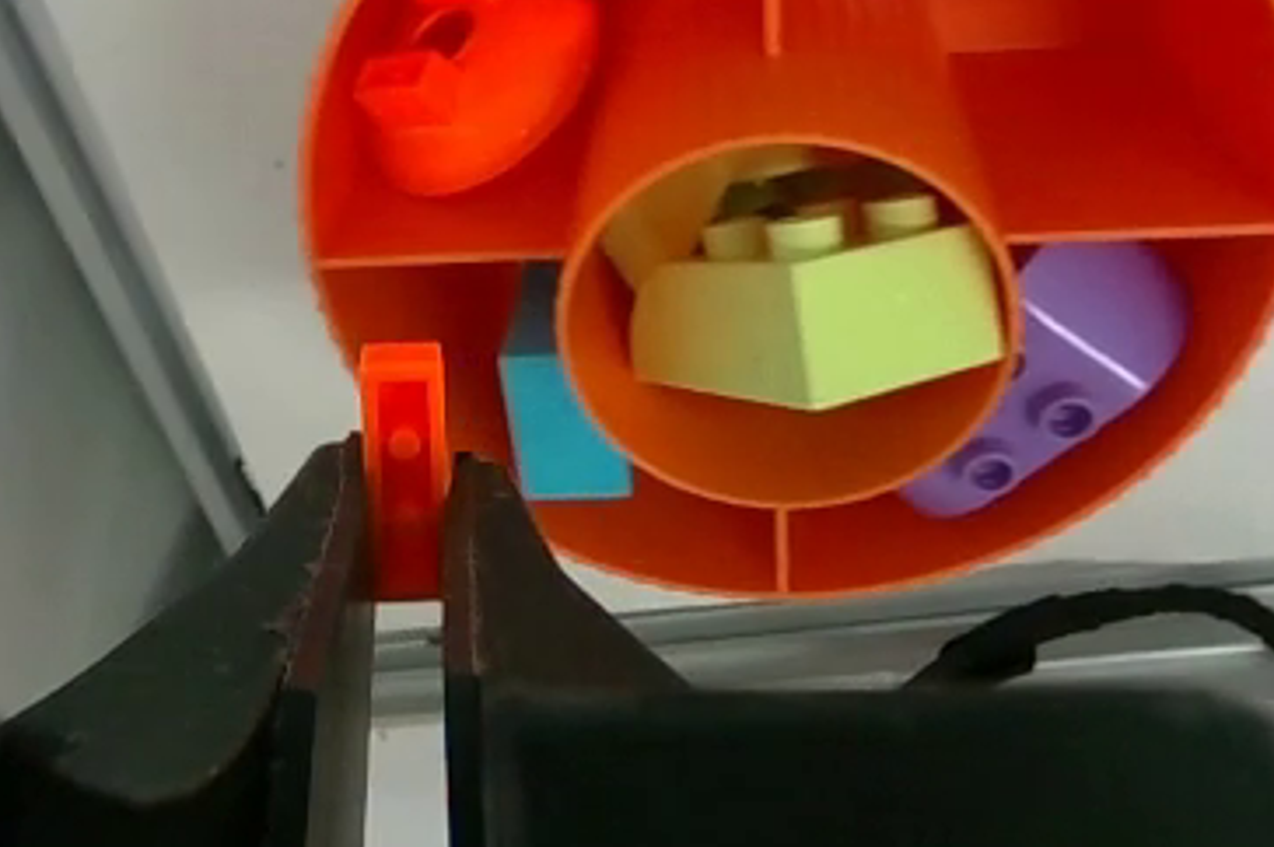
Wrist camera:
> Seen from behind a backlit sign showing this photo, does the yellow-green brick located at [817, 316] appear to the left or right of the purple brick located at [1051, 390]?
right
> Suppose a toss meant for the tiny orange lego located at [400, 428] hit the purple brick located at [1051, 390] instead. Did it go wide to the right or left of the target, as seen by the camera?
right
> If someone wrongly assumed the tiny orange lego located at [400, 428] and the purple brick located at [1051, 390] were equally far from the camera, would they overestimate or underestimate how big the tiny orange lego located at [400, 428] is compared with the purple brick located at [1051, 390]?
overestimate
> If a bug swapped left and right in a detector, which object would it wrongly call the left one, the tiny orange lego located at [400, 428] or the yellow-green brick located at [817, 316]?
the yellow-green brick
